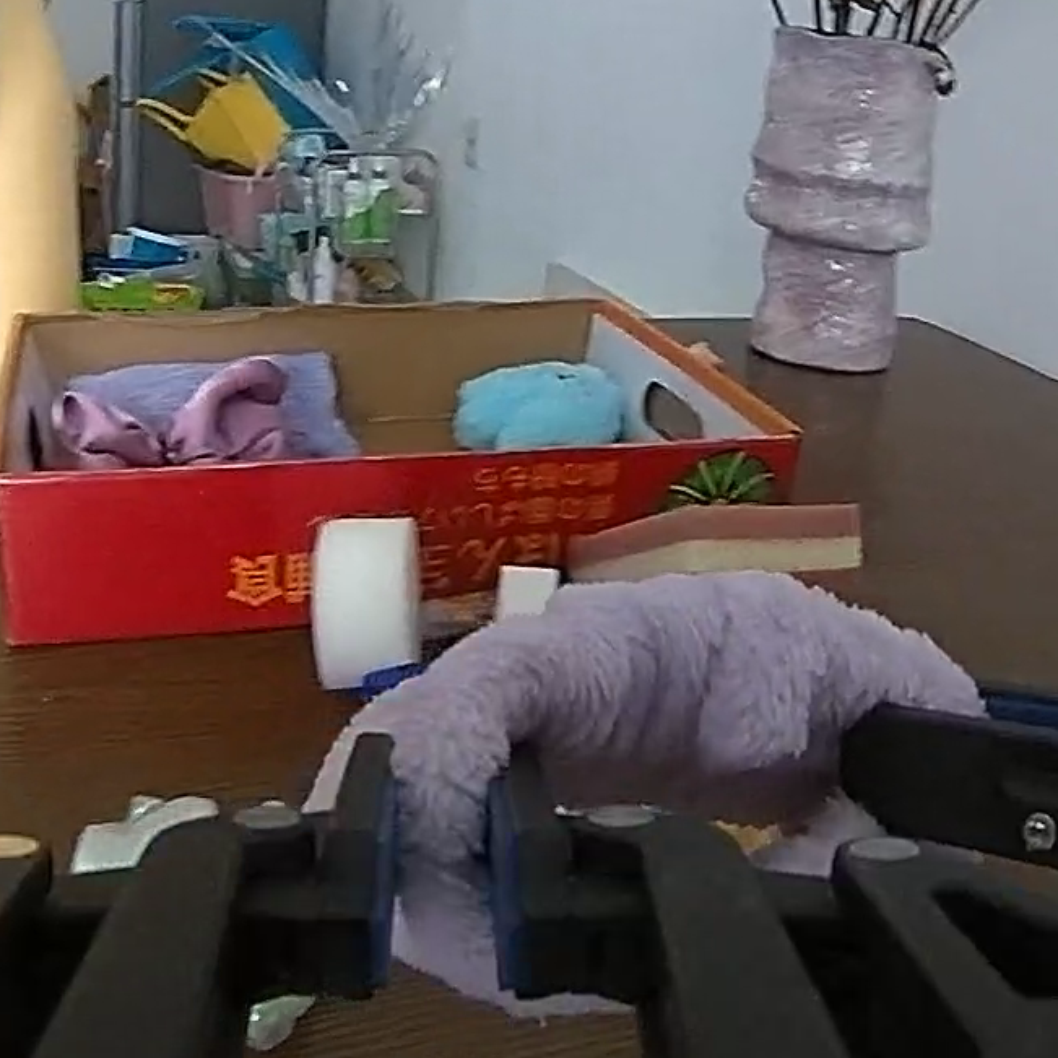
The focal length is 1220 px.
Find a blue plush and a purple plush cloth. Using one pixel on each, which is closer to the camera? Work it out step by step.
Blue plush: pixel (537, 405), depth ~ 63.1 cm
Purple plush cloth: pixel (683, 678), depth ~ 15.0 cm
Comparison: 15.0 < 63.1
Answer: purple plush cloth
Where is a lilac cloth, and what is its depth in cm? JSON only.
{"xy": [195, 413], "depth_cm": 53.1}
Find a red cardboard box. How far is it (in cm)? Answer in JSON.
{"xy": [163, 572], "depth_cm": 44.4}
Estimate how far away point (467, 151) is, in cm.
222.3
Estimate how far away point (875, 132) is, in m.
0.78
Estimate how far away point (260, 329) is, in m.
0.65
